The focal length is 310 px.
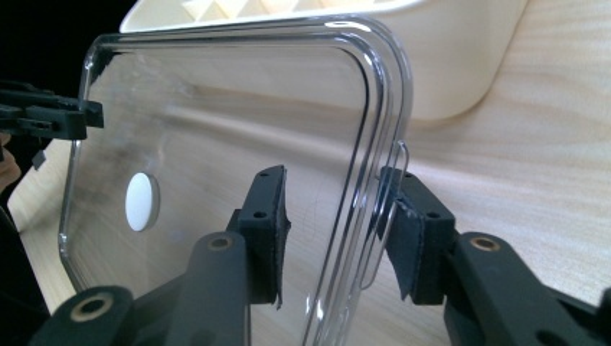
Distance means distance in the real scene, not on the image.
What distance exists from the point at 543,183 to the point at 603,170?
0.018 meters

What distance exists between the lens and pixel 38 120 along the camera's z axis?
0.796 ft

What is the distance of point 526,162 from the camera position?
13.0cm

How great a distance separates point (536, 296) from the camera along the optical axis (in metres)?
0.052

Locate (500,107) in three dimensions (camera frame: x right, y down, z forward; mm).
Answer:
(92, -31, 147)

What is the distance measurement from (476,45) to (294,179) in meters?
0.109

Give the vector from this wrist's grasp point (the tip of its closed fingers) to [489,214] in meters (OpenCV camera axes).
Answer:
(0.067, 0.011, 0.016)

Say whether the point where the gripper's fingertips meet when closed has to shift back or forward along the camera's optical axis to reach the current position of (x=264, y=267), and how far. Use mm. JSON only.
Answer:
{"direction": "back", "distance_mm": 40}

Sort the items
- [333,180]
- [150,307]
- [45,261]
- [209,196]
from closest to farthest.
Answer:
[150,307]
[333,180]
[209,196]
[45,261]

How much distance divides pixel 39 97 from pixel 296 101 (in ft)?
0.794

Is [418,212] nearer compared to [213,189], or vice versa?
[418,212]

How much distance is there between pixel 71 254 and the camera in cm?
30.5

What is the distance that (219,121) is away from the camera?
253 millimetres

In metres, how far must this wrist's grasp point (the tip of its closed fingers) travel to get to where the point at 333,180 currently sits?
0.055

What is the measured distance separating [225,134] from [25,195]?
38.3 centimetres

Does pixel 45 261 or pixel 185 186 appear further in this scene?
pixel 45 261

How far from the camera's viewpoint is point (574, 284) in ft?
0.346

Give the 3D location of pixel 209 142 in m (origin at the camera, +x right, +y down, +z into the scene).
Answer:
(-0.076, -0.024, 0.250)

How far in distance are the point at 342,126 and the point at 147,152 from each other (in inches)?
8.25

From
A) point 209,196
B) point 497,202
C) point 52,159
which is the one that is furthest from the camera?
point 52,159

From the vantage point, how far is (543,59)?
0.484ft

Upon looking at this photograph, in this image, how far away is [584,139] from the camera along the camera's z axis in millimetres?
124

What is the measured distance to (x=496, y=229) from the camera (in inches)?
4.89

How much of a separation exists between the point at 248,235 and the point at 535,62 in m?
0.161

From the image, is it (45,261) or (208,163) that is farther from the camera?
(45,261)

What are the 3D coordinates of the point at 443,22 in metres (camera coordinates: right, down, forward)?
(0.047, -0.051, 0.105)

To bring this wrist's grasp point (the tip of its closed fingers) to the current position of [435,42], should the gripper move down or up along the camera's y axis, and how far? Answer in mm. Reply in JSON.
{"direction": "up", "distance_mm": 54}
